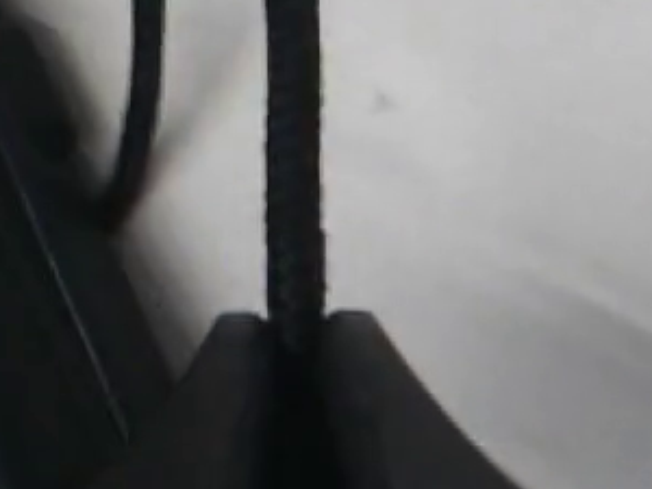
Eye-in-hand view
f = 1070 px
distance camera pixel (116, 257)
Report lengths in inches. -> 8.2 inches
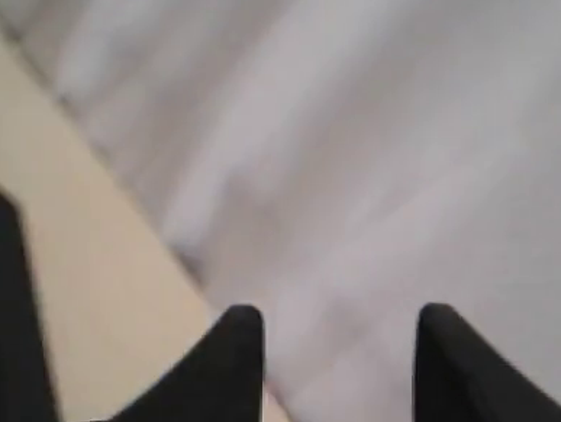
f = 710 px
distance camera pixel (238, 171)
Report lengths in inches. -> 25.7 inches
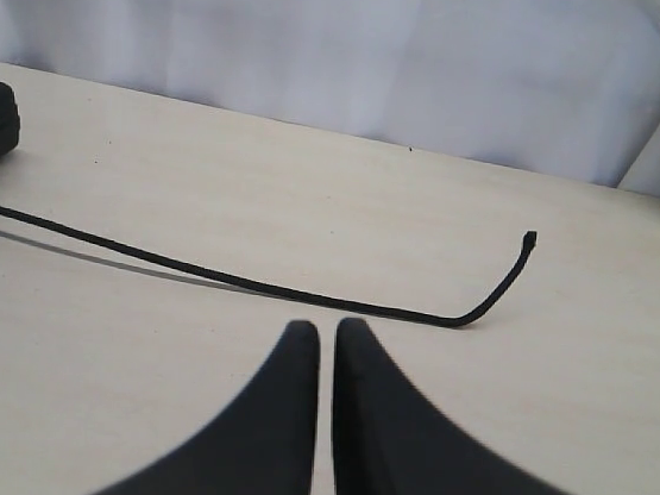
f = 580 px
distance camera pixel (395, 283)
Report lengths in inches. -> 19.0 inches
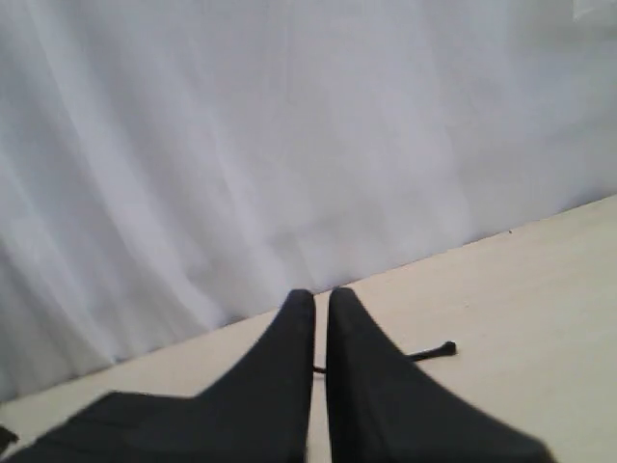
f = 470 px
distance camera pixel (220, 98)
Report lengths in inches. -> 26.1 inches
